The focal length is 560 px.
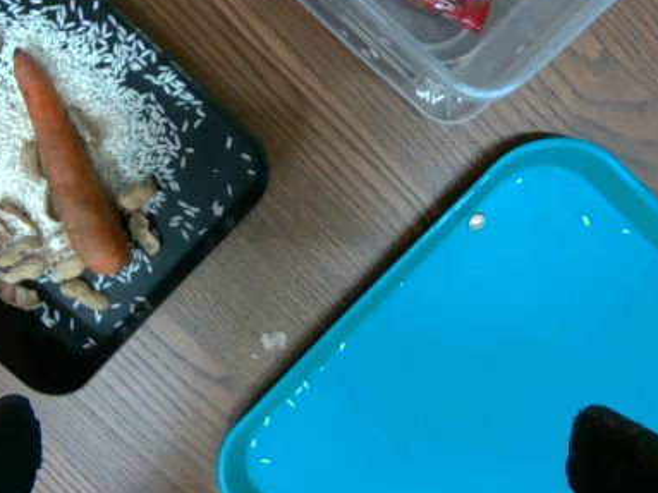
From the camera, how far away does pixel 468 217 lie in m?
0.317

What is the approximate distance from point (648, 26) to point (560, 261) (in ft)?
0.442

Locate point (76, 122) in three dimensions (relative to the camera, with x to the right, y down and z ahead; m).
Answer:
(-0.142, -0.070, 0.305)

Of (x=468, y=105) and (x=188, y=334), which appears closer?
(x=468, y=105)

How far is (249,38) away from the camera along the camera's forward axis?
302 mm

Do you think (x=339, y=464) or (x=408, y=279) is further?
(x=339, y=464)

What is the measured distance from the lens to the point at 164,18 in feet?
0.983

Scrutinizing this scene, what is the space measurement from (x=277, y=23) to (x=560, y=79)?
0.158 metres

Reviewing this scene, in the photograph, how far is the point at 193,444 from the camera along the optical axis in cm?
35.2

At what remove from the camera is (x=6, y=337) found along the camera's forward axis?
31.9 cm

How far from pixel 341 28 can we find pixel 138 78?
0.376 feet

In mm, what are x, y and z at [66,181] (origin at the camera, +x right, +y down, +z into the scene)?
(-141, -35, 293)

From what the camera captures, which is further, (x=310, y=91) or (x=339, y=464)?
(x=339, y=464)

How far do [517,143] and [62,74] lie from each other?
256 mm

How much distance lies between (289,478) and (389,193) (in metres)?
0.189

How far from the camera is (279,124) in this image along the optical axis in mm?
311

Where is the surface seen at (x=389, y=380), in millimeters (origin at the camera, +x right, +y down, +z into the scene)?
(36, 80, 339)

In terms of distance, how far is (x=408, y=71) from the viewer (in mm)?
302

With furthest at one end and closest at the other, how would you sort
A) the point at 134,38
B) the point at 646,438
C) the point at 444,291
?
1. the point at 444,291
2. the point at 134,38
3. the point at 646,438

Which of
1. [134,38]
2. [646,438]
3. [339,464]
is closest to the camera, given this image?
[646,438]

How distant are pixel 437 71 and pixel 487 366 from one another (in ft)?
0.569

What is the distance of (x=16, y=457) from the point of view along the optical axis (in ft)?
0.288

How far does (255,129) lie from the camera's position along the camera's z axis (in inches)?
12.28
